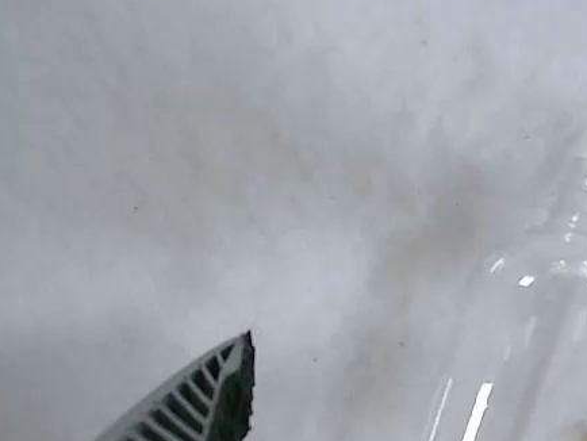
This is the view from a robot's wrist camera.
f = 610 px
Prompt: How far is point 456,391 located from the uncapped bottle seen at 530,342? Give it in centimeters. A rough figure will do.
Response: They're about 2 cm apart.

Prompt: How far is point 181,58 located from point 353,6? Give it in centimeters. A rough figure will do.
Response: They're about 4 cm apart.

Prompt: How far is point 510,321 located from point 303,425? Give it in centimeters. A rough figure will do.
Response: They're about 6 cm apart.

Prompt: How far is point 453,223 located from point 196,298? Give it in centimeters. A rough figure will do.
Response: They're about 6 cm apart.

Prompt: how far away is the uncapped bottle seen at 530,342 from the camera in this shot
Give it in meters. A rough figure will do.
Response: Estimated at 0.14 m.

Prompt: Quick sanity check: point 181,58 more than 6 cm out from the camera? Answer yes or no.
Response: Yes

